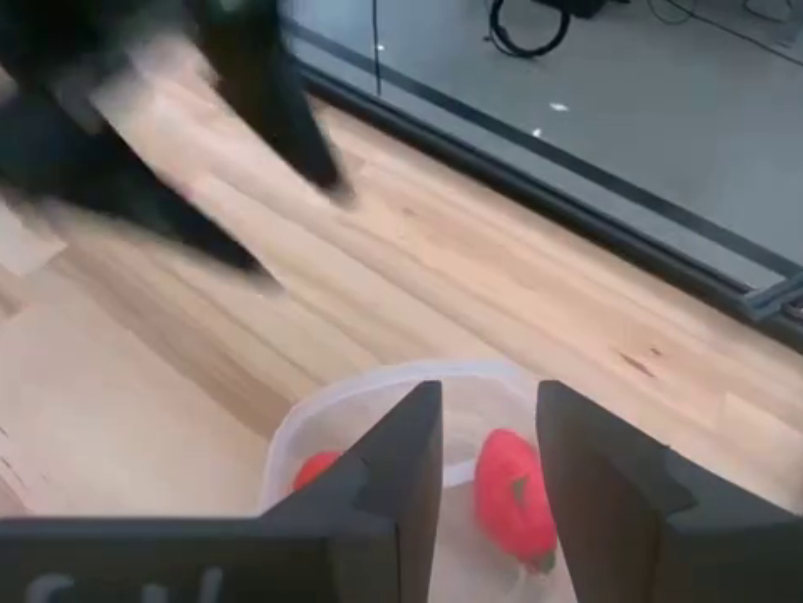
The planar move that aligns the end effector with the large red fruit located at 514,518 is three centimetres to the right and fifteen centimetres down.
